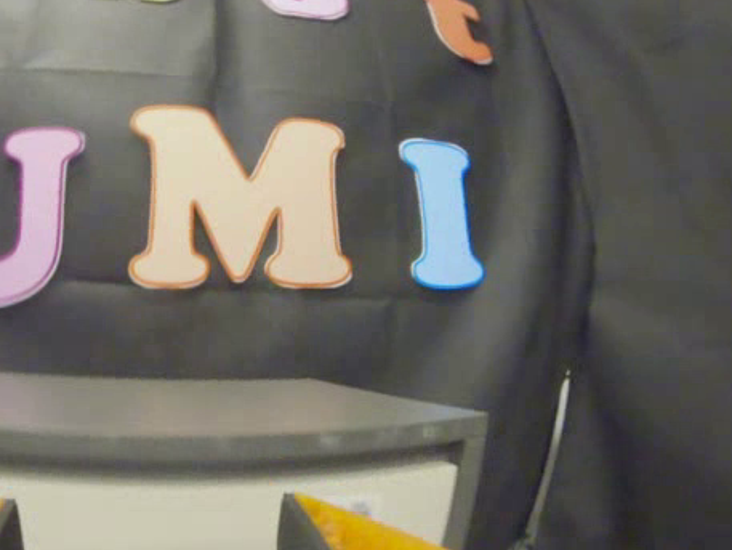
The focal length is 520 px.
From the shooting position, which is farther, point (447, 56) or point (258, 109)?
point (447, 56)

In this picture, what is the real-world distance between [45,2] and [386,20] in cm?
59.5

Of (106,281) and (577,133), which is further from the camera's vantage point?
(577,133)

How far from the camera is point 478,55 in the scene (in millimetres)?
972

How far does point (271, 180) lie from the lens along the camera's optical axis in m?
0.68

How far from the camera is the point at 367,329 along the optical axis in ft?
2.35

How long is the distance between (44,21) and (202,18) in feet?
0.81

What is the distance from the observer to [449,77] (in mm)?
904

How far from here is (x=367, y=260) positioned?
73.3 cm

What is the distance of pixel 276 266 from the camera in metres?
0.66

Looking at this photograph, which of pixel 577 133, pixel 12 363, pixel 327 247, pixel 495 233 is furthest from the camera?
pixel 577 133

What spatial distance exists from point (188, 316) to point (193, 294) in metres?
0.03

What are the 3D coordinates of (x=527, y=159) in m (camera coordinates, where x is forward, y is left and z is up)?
(0.922, -0.314, 0.232)

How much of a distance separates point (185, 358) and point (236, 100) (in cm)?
41.3

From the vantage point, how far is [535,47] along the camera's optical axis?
108.5 centimetres

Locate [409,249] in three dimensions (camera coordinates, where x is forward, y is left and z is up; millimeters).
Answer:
(769, -65, 42)

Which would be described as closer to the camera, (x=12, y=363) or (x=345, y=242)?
(x=12, y=363)

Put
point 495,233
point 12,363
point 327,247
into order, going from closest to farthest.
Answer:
point 12,363 → point 327,247 → point 495,233

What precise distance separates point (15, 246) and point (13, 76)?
29.0 cm

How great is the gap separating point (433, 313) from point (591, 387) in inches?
16.48

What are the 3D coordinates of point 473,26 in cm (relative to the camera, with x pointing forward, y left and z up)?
(100.9, -28.5, 58.9)

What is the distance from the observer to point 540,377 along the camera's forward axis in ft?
2.79

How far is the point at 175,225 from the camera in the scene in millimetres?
610
